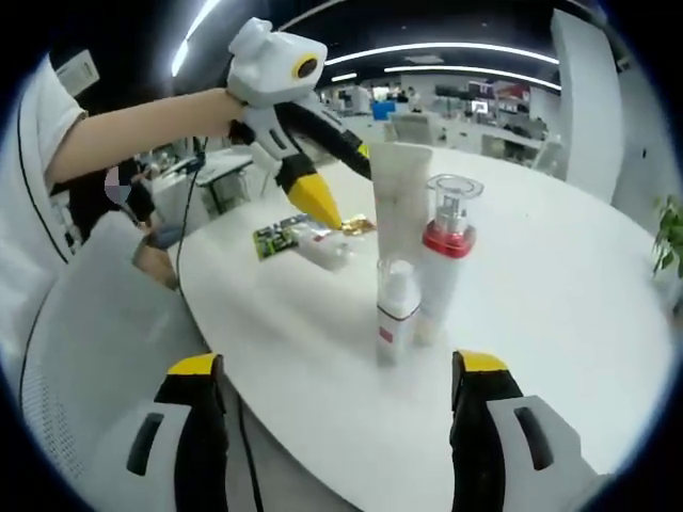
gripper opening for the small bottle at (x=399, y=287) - 3.0 centimetres
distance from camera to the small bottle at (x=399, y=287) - 15.1 centimetres
